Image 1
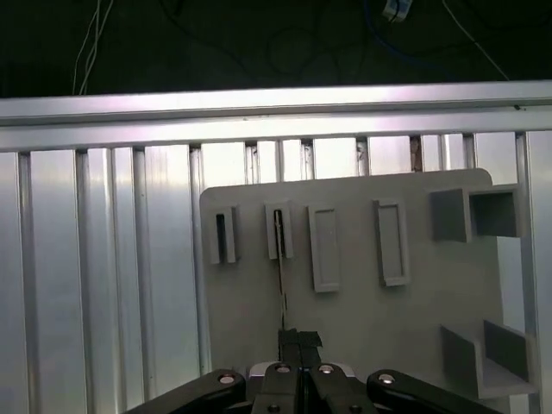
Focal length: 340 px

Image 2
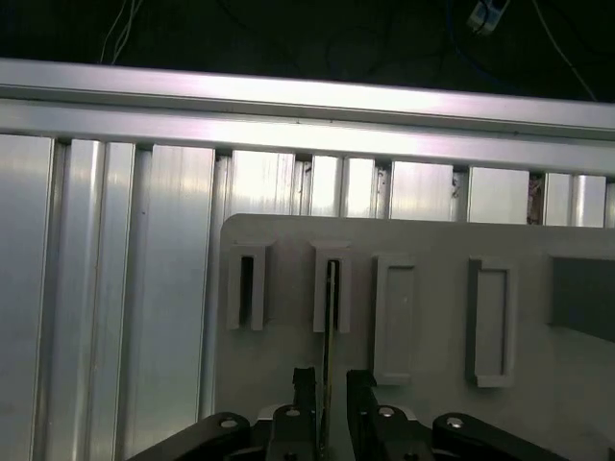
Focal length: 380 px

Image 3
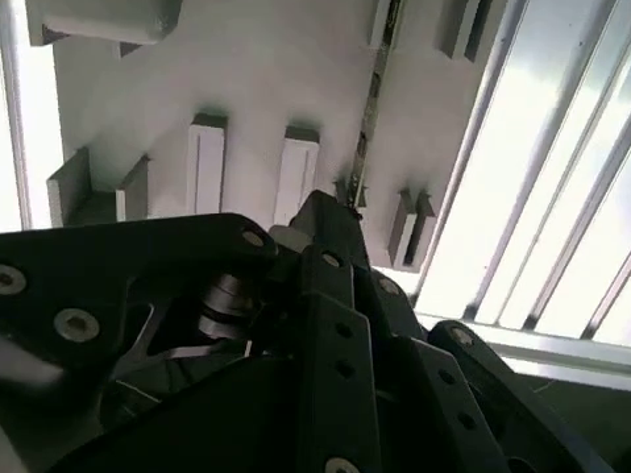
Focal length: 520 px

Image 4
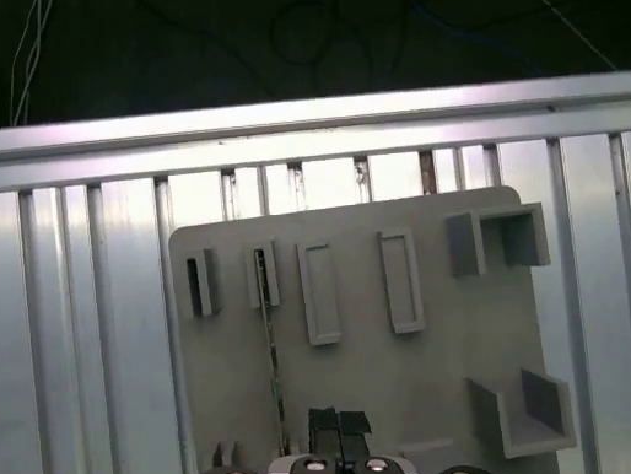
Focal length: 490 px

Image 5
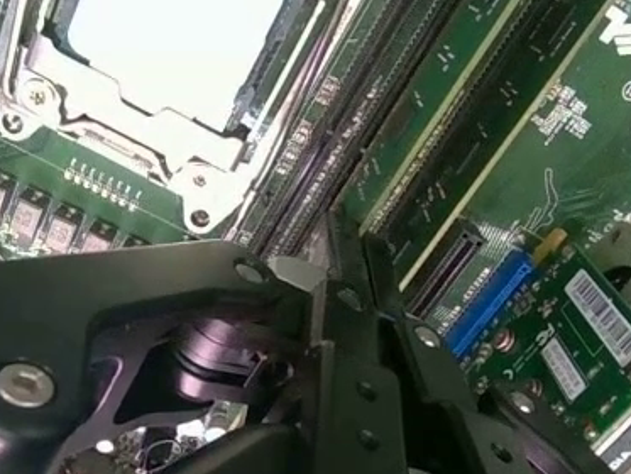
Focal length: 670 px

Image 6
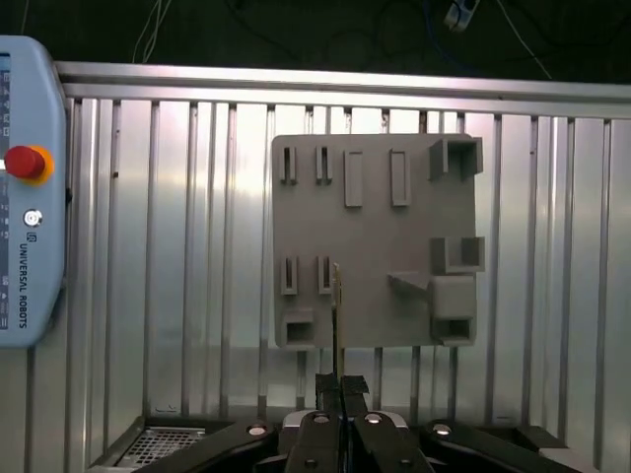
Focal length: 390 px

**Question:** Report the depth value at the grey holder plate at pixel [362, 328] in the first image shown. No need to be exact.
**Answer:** 24 cm

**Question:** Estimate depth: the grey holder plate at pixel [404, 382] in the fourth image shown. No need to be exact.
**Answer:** 28 cm

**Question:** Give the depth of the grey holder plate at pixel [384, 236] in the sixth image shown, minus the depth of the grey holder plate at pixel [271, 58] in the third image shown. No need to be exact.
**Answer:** 15 cm

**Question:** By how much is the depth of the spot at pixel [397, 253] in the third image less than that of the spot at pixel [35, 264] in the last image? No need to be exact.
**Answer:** 8 cm

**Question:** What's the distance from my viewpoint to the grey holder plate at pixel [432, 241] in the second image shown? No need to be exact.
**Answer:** 18 cm

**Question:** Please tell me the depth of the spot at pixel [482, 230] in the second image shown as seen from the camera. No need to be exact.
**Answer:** 18 cm

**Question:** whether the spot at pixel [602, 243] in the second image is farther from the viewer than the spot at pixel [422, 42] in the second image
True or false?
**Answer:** false

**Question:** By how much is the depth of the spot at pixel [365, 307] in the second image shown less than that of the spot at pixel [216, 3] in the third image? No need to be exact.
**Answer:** 6 cm

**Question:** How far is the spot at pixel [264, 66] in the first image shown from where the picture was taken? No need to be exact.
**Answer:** 109 cm

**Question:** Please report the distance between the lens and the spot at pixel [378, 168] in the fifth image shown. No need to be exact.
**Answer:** 17 cm

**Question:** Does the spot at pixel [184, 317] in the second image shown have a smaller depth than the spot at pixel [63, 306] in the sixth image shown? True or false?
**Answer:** true

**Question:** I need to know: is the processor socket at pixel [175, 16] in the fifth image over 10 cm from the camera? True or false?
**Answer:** true

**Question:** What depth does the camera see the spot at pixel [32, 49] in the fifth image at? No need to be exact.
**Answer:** 17 cm

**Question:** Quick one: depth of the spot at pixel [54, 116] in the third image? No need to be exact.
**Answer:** 27 cm

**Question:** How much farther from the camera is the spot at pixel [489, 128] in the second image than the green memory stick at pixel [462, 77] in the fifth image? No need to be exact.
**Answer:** 4 cm

